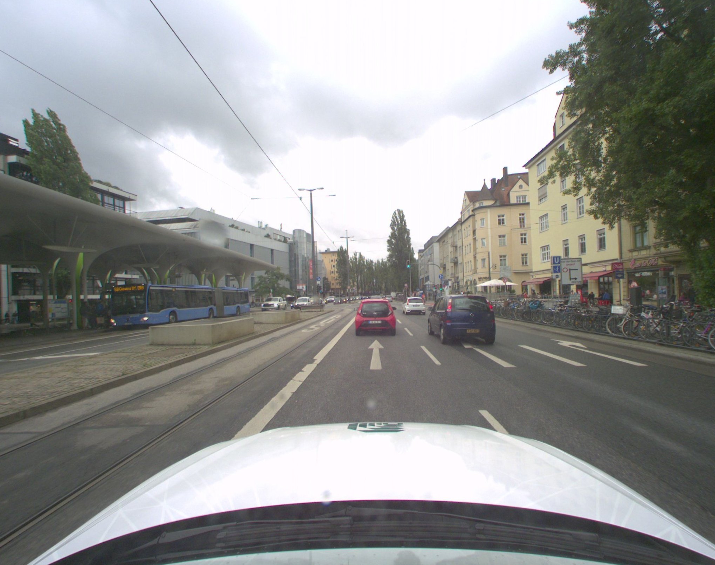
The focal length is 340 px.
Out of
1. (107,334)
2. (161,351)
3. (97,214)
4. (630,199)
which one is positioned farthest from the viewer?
(107,334)

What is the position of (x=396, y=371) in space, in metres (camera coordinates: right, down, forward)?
(0.82, 1.82, 6.89)

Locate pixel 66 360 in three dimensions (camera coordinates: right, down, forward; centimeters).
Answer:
(-797, 212, 961)

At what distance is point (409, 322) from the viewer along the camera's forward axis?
19387 millimetres

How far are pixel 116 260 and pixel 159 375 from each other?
3784 cm

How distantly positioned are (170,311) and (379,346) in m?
19.9

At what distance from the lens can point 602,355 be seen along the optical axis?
26.7ft

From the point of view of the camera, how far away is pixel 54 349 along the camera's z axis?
1320 centimetres

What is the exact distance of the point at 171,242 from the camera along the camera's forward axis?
1052 inches

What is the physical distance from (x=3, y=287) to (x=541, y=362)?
62458 mm

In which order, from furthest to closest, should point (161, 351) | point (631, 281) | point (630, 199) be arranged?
point (631, 281) > point (630, 199) > point (161, 351)

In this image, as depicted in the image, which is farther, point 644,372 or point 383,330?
point 383,330

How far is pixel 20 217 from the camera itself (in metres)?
19.5

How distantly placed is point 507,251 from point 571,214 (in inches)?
1126

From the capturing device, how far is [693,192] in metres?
12.9

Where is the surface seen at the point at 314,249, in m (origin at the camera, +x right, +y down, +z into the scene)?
(-5.09, -3.87, 41.14)

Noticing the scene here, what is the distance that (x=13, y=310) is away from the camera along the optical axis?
1827 inches

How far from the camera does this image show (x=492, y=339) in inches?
403

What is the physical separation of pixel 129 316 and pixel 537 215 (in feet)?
142

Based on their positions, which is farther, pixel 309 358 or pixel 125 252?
pixel 125 252

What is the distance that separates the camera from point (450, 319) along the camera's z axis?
10052mm

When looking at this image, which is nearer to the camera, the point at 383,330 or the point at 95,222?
the point at 383,330

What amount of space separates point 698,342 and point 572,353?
2916mm
